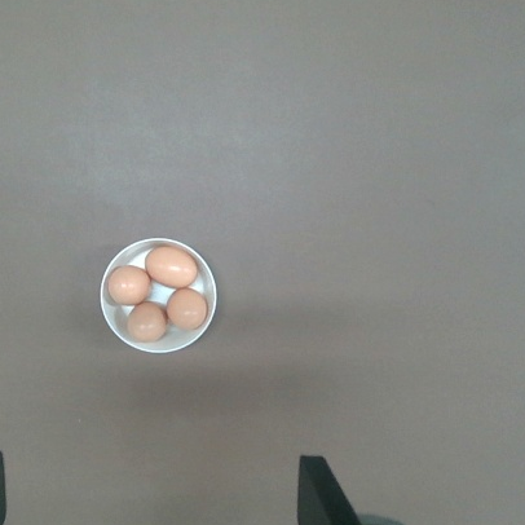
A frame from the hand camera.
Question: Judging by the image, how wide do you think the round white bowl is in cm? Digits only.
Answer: 12.3

